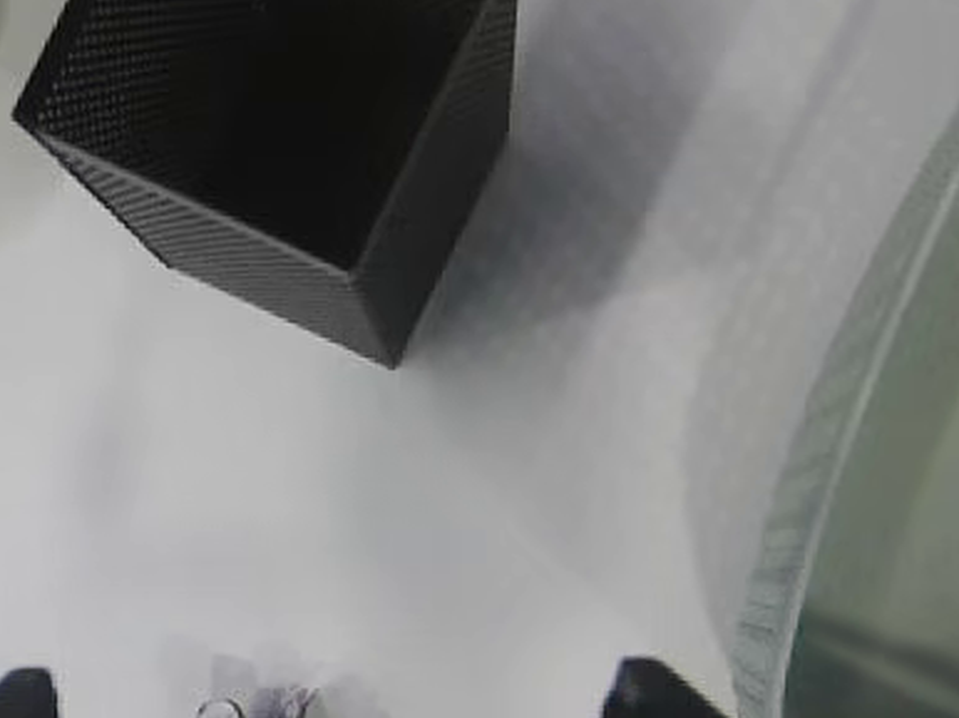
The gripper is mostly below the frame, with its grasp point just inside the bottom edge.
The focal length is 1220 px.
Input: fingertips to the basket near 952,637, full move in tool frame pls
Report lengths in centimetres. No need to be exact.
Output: 15 right, then 9 down, then 15 forward
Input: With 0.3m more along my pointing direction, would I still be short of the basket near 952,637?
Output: No
